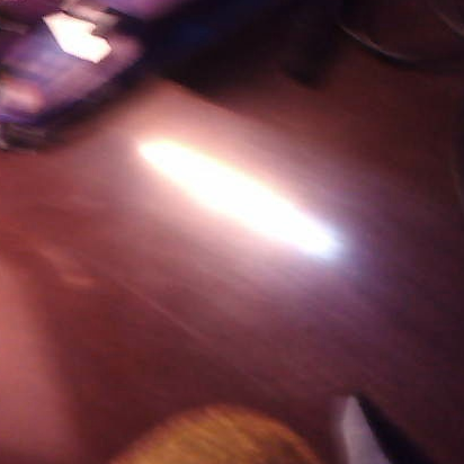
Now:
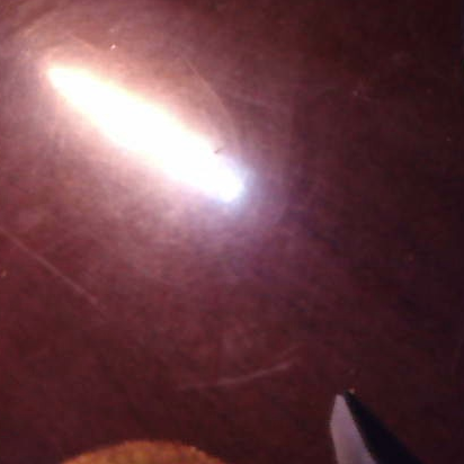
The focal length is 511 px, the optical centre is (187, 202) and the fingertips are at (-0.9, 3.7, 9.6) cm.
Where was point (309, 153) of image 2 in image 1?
[345, 225]
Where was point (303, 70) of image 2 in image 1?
[345, 167]
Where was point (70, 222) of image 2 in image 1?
[170, 276]
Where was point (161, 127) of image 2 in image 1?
[237, 208]
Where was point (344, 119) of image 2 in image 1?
[372, 201]
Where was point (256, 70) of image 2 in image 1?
[309, 166]
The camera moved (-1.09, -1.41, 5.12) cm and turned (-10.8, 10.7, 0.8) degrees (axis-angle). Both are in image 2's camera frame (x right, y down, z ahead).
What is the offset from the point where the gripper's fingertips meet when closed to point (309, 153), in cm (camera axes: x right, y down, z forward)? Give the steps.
In image 1: (345, 225)
Lens distortion: small
Corrected for the turn = (345, 225) rotated by (10.8, -10.7, -0.8) degrees = (245, 127)
Disparity in x = 245 - 309 = -64 px
Pixels from centre = 245 - 187 = 58 px
Depth = (focal length × move right - pixels from centre × move ahead) / disparity = (511 × (-1.09) - 58 × 5.12) / (-64) = (-556.99 - 296.96) / (-64) = -853.95 / (-64) = 13.3 cm
Right of the camera = (x - centre x) × depth / focal length = (309 - 187) × 13.3 / 511 = 3.2 cm
Down from the camera = (y - centre y) × depth / focal length = (153 - 202) × 13.3 / 511 = -1.3 cm
From the fingertips = (right, down, depth) - fingertips = (3.2, -1.3, 13.3) - (-0.9, 3.7, 9.6) = (4.1, -5.0, 3.7) cm
Is that point where the fingertips would close? no
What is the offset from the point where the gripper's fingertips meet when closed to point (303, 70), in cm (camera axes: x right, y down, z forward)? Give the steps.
In image 1: (345, 167)
Lens distortion: small
Corrected for the turn = (345, 167) rotated by (10.8, -10.7, -0.8) degrees = (247, 69)
Disparity in x = 247 - 303 = -56 px
Pixels from centre = 247 - 187 = 60 px
Depth = (focal length × move right - pixels from centre × move ahead) / disparity = (511 × (-1.09) - 60 × 5.12) / (-56) = (-556.99 - 307.2) / (-56) = -864.19 / (-56) = 15.4 cm
Right of the camera = (x - centre x) × depth / focal length = (303 - 187) × 15.4 / 511 = 3.5 cm
Down from the camera = (y - centre y) × depth / focal length = (70 - 202) × 15.4 / 511 = -4.0 cm
From the fingertips = (right, down, depth) - fingertips = (3.5, -4.0, 15.4) - (-0.9, 3.7, 9.6) = (4.4, -7.7, 5.8) cm
Is that point where the fingertips would close? no
